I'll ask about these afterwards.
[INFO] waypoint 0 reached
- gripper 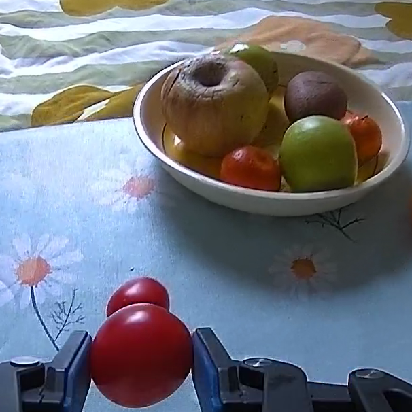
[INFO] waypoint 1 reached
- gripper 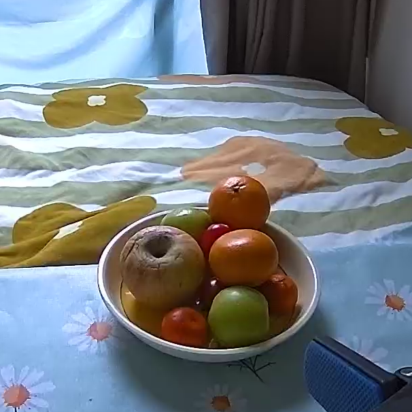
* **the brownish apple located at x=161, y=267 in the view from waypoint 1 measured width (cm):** 7.4
